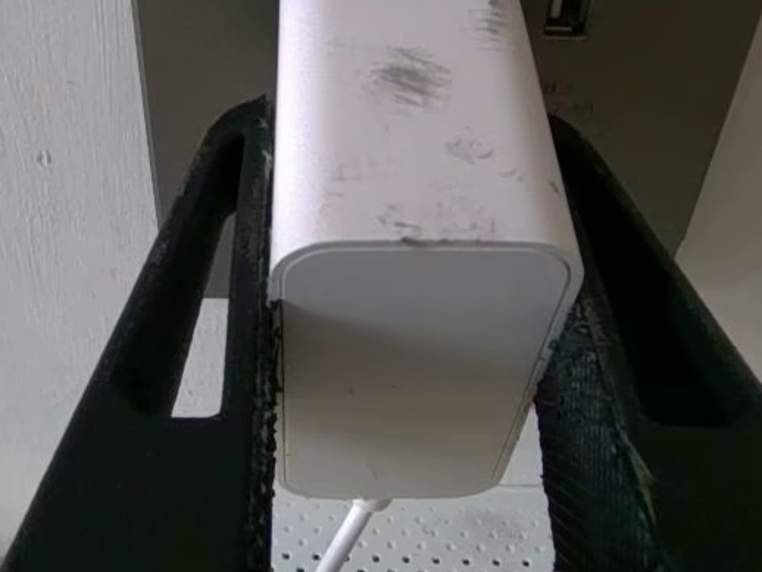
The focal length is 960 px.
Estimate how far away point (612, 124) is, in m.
0.152
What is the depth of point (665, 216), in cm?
16.5
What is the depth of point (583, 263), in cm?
10.0
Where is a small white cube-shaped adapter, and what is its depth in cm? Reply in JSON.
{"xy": [424, 244], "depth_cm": 9.3}
